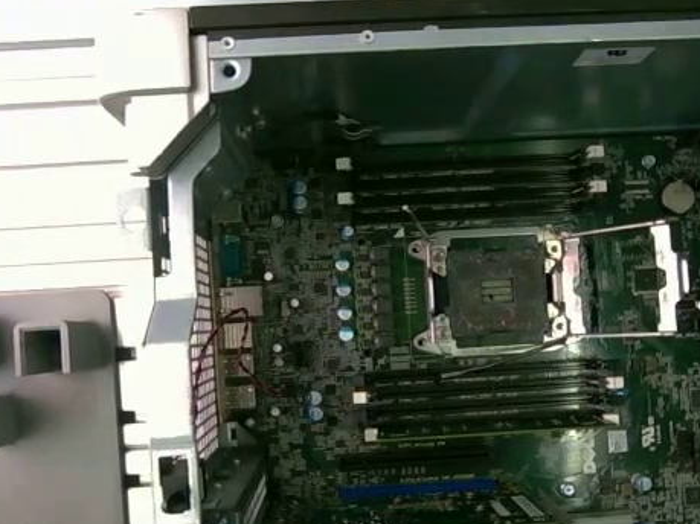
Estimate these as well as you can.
<question>Does point (378, 26) or point (565, 258) sit farther from the camera?
1: point (378, 26)
2: point (565, 258)</question>
<answer>2: point (565, 258)</answer>
<question>Depth comparison between point (258, 52) and point (648, 302): which is farther?
1: point (648, 302)
2: point (258, 52)</question>
<answer>1: point (648, 302)</answer>
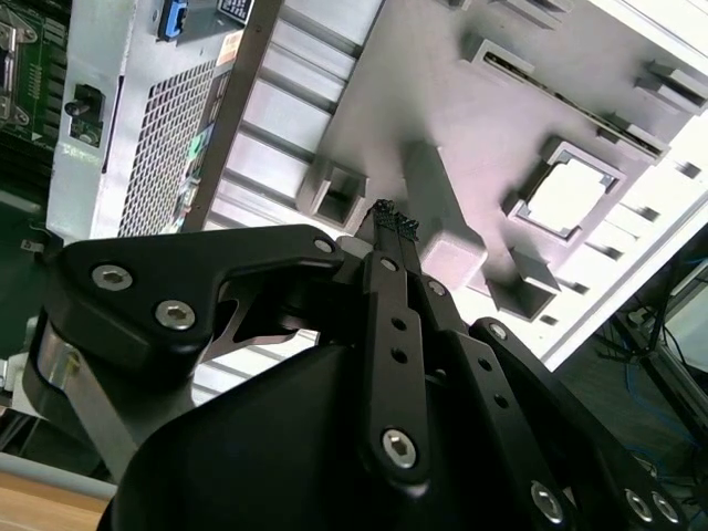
<question>Does point (425, 125) or point (384, 320) sit farther from the camera?
1: point (384, 320)
2: point (425, 125)</question>
<answer>2: point (425, 125)</answer>
<question>Depth comparison between point (548, 211) and point (280, 262): which is farther?
1: point (548, 211)
2: point (280, 262)</question>
<answer>1: point (548, 211)</answer>
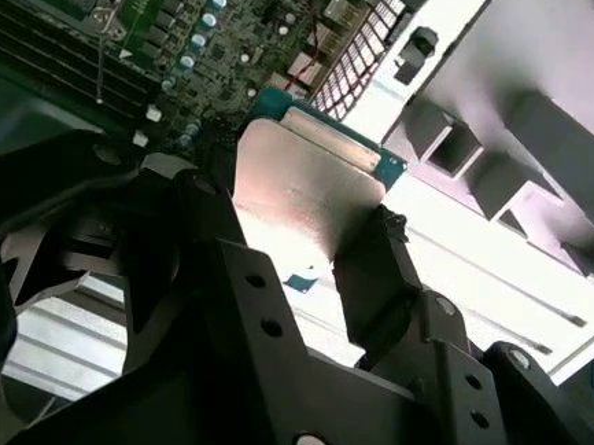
<question>Does point (203, 51) or point (254, 144) sit farther from the camera?
1: point (203, 51)
2: point (254, 144)</question>
<answer>1: point (203, 51)</answer>
<question>Depth comparison between point (549, 368) and point (579, 249): which is farther?
1: point (549, 368)
2: point (579, 249)</question>
<answer>1: point (549, 368)</answer>
